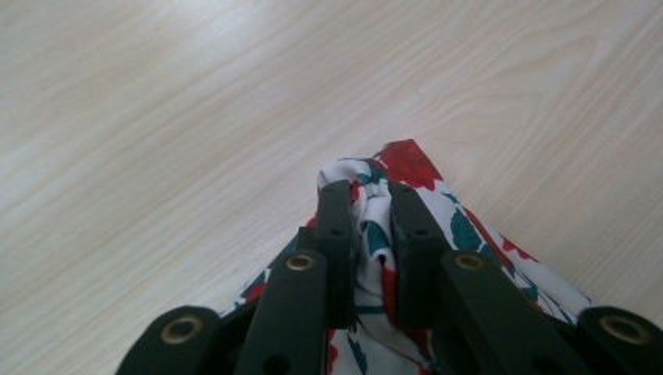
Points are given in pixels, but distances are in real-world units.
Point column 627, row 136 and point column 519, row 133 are 2.2 inches apart.
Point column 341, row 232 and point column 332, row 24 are 6.7 inches apart.
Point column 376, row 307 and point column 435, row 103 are 5.3 inches apart.
